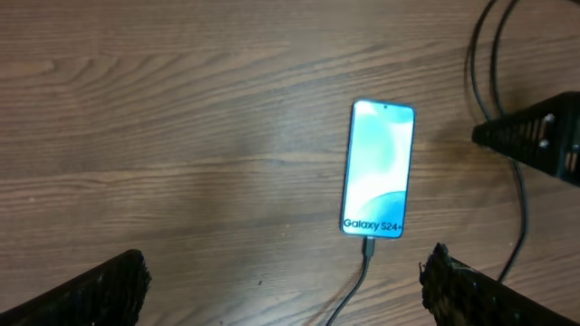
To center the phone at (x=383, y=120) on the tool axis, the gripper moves 108 millimeters to the right and 34 millimeters down.
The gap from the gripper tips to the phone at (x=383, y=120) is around 284 millimeters.
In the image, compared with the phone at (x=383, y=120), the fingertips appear lower.
